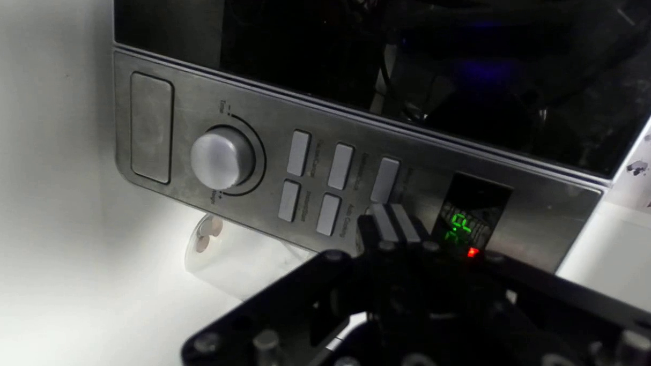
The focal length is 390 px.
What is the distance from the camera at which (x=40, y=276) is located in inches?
9.31

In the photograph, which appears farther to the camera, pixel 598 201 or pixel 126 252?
pixel 126 252

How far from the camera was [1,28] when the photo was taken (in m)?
0.174

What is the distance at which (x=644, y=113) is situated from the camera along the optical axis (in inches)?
5.90

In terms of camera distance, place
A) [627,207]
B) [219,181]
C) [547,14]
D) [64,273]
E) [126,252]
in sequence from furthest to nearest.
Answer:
[627,207] → [126,252] → [64,273] → [219,181] → [547,14]

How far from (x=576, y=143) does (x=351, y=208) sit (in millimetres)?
100

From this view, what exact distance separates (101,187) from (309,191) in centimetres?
15.3

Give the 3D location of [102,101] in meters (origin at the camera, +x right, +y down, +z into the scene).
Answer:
(-0.136, -0.050, 0.239)

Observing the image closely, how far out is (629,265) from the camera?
0.611m

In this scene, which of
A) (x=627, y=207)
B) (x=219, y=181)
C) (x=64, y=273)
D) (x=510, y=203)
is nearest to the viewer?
(x=510, y=203)

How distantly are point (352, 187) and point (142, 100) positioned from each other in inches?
5.05

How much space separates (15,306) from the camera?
225 millimetres

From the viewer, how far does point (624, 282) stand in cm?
62.0

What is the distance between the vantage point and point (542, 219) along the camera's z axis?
0.171 m

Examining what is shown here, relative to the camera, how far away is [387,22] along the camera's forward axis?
168mm

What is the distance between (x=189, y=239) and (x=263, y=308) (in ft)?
1.064

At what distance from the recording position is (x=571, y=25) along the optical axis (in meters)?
0.149

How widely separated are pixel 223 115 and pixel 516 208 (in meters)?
0.148

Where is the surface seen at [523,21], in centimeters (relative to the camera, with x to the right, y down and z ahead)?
(7.6, -6.2, 15.3)

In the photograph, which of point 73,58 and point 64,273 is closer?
point 73,58

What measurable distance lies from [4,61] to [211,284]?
13.78 inches

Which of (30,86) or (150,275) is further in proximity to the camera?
(150,275)

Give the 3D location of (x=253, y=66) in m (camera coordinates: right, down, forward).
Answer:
(-0.035, -0.057, 0.193)
